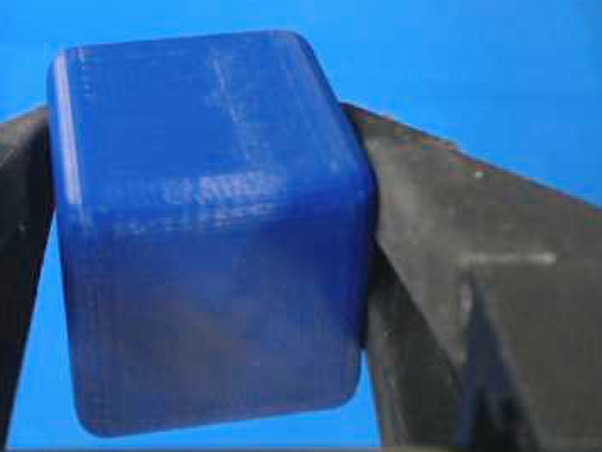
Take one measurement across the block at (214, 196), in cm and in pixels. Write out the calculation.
Physical span ≈ 4.7 cm
Edges: (200, 35), (234, 420)
Span in pixels = √((234 - 200)² + (420 - 35)²) = 386 px
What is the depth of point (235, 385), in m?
0.124
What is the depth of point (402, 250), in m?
0.112
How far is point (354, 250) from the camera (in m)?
0.118
